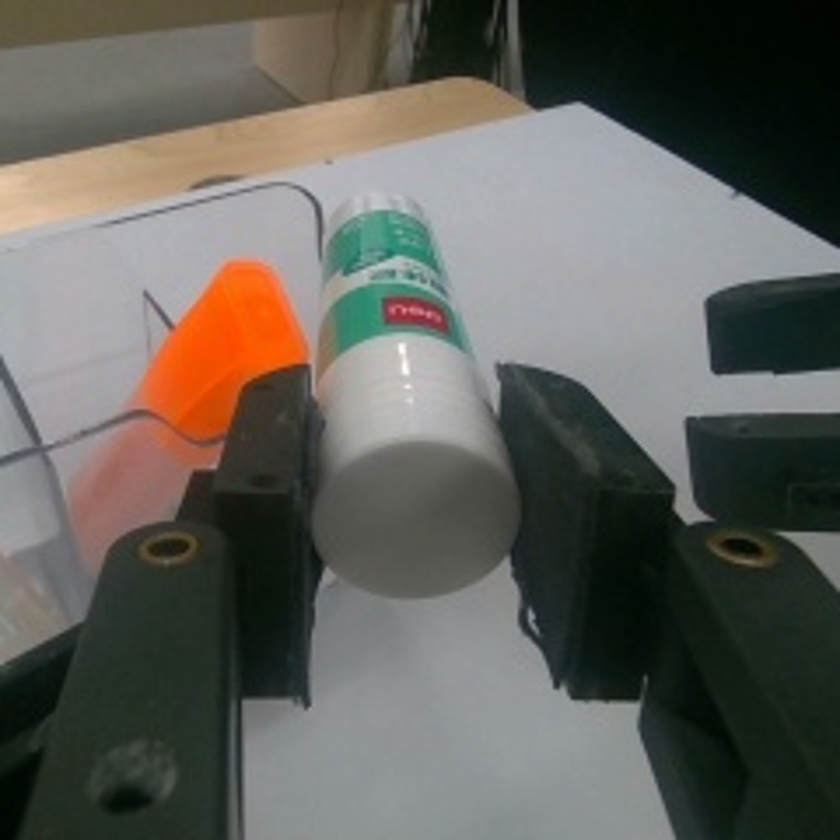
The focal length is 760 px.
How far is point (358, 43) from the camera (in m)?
1.669
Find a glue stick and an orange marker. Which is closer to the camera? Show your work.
Glue stick: at (414, 488), depth: about 8.8 cm
Orange marker: at (232, 341), depth: about 14.0 cm
Compare the depths: 8.8 < 14.0
Closer: glue stick
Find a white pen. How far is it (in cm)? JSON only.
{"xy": [15, 614], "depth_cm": 15.3}
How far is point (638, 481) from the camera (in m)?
0.073
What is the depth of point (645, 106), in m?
1.145
